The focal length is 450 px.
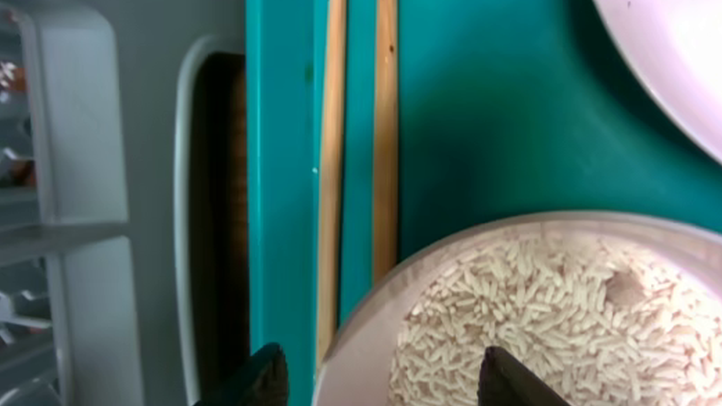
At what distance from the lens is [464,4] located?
0.419 feet

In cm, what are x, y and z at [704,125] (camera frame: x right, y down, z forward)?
(8.1, -1.8, 10.1)

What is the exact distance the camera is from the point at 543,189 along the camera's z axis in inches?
5.03

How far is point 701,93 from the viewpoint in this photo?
10.5 cm

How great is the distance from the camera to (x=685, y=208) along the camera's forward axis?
0.12 metres

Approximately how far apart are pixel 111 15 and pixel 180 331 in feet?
0.28

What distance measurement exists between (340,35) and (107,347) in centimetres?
10.7

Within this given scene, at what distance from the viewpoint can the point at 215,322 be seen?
14.6cm

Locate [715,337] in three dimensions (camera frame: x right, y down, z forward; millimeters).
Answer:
(91, 35, 110)

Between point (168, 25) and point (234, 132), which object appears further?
point (234, 132)

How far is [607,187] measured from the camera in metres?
0.12

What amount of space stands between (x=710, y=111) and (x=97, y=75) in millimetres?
146

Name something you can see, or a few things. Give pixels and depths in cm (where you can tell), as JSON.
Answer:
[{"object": "white bowl", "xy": [356, 372]}, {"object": "chopsticks", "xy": [385, 124], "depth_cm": 13.7}]

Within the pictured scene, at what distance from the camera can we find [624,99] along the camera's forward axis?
11.8cm

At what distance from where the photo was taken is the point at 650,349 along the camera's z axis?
4.49 inches

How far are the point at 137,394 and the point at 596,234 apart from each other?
12.9 centimetres

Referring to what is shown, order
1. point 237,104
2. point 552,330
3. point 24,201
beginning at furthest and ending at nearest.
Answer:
point 237,104
point 552,330
point 24,201

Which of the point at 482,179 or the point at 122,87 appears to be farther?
the point at 482,179
